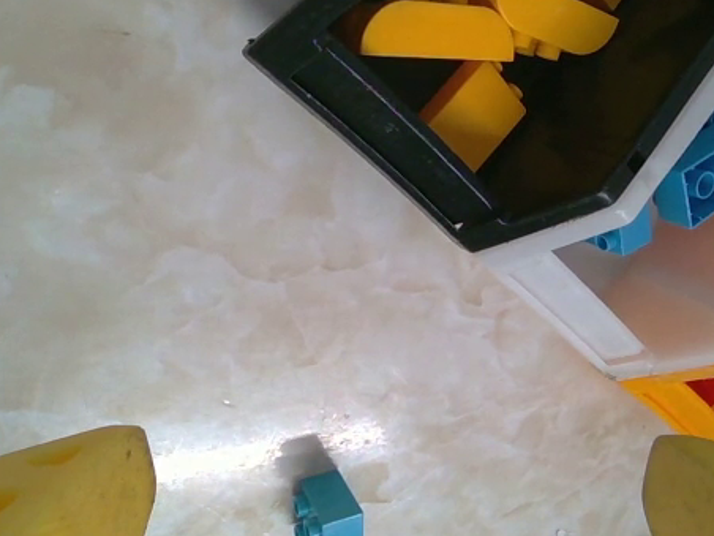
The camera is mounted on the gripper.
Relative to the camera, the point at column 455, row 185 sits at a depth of 23 centimeters.
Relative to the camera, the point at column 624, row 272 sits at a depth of 33 centimeters.
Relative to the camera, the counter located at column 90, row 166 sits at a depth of 22 centimeters.
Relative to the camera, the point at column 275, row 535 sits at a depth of 30 centimeters.
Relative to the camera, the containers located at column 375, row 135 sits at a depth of 22 centimeters.
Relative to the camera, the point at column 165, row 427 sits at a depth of 26 centimeters.
